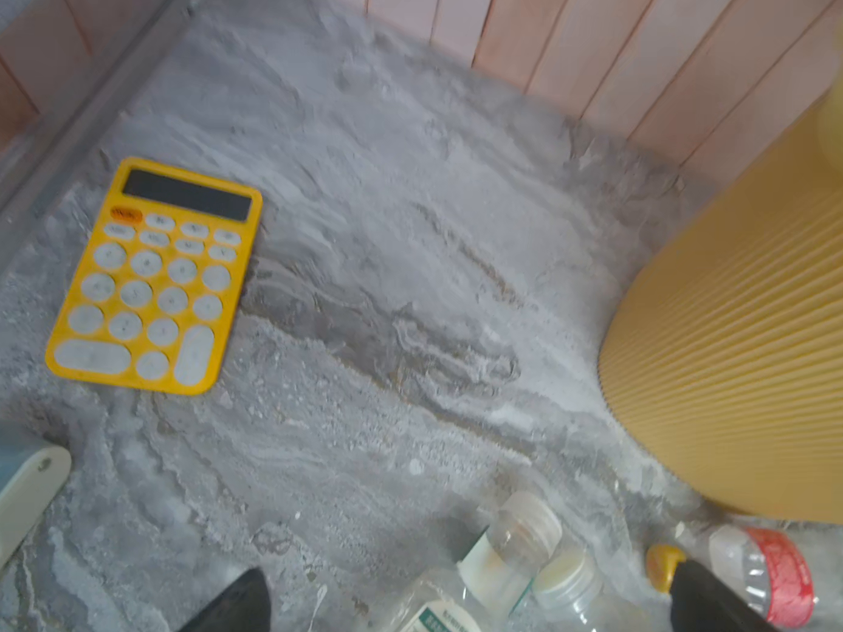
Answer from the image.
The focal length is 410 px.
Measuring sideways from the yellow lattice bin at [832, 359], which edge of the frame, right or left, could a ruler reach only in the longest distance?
Left.

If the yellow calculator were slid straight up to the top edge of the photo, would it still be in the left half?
Yes.

